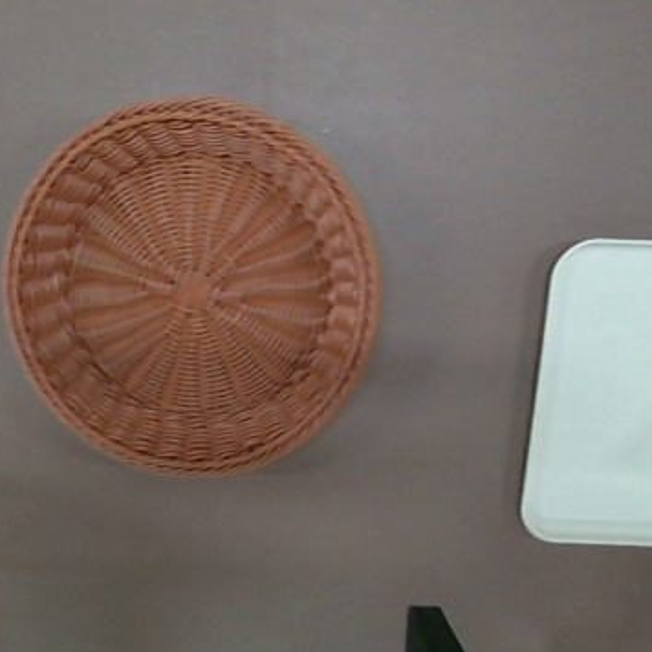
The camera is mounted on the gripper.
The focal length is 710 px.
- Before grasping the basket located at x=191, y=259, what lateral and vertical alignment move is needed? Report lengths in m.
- Left by 0.038 m; up by 0.087 m
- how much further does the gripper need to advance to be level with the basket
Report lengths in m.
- Approximately 0.439 m
